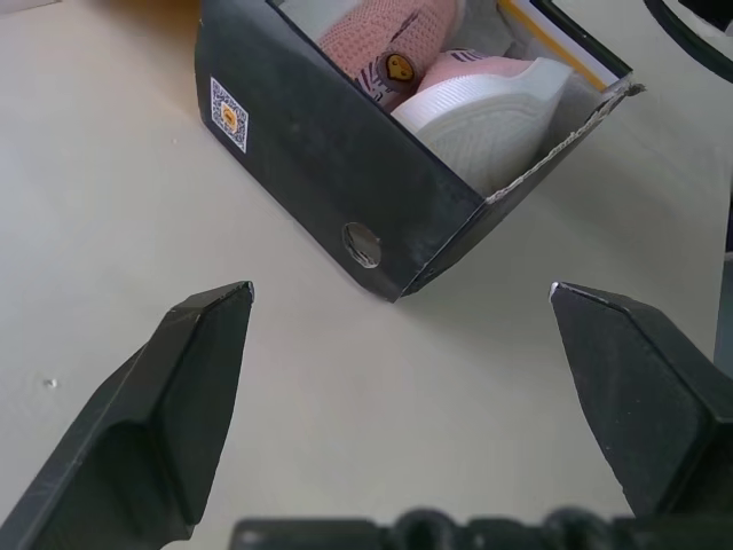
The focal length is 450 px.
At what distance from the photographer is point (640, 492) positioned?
7.0 cm

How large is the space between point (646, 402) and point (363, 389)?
0.112 metres

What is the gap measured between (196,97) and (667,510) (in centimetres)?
23.0

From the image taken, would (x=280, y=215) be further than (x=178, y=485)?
Yes

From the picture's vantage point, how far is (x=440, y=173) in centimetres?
13.7

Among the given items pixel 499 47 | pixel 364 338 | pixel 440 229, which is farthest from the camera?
pixel 499 47

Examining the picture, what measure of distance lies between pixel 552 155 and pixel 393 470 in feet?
0.432

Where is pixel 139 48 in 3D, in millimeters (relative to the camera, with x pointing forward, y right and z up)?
(216, -111, 111)

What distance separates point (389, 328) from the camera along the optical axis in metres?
0.187

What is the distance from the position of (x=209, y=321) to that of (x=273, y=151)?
0.392ft

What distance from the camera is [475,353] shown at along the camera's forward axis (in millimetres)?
193

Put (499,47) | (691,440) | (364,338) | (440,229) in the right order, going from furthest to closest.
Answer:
(499,47)
(364,338)
(440,229)
(691,440)

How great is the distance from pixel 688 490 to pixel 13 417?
0.163m

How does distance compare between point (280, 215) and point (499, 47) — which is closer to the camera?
point (280, 215)

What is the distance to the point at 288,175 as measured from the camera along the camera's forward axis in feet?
0.602

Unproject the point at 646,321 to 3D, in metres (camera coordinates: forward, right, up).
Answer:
(0.074, 0.046, -0.007)

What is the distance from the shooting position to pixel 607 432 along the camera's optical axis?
0.079 m

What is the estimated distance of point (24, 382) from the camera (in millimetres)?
135

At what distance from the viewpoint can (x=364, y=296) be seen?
191 mm

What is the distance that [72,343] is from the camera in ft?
0.473

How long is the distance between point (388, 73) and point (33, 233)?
0.164 m

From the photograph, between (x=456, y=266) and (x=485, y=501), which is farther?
(x=456, y=266)

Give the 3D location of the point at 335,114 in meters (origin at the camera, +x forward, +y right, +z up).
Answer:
(0.150, -0.011, 0.054)
